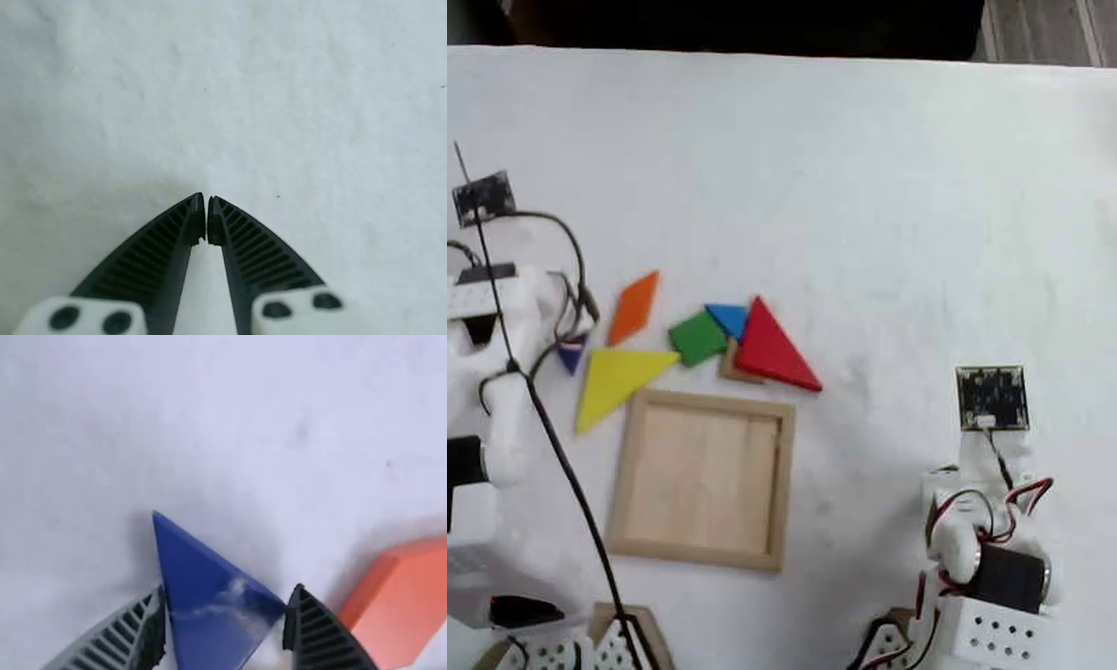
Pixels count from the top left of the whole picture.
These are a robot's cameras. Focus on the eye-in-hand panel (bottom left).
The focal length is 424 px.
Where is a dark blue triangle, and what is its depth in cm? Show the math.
Location: (199, 574)
Edges: (171, 621), (282, 602)
Span in pixels = sqrt((282 - 171)^2 + (621 - 602)^2) = 113 px
Physical span ≈ 3.1 cm
Depth = focal length * physical span / span in pixels = 424 * 3.1 / 113 = 11.6 cm
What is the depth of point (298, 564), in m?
0.127
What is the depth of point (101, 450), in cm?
11.8
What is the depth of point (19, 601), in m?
0.124
